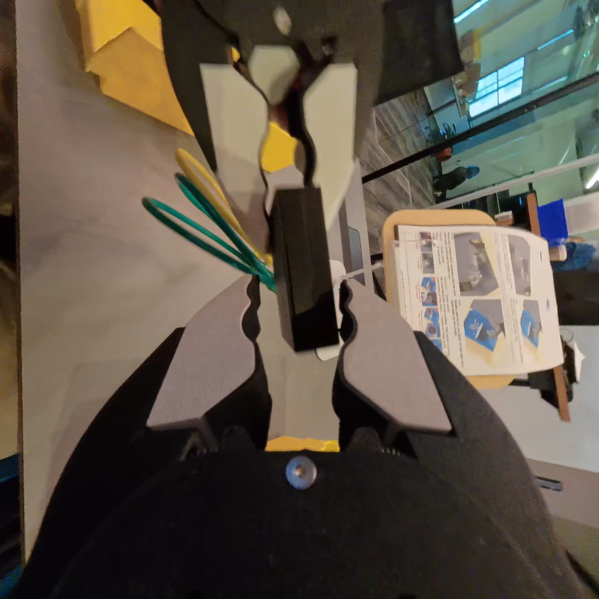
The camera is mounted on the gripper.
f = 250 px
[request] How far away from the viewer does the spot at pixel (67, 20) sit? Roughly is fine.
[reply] 26 cm.
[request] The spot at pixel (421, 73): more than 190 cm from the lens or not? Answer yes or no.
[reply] No.
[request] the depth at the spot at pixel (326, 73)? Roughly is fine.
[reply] 12 cm.
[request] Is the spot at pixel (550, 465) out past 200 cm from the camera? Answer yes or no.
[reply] Yes.
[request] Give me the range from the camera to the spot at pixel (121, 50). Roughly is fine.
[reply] 23 cm.
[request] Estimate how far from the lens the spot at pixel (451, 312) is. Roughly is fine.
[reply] 46 cm.
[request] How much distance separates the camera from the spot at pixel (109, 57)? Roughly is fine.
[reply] 23 cm.
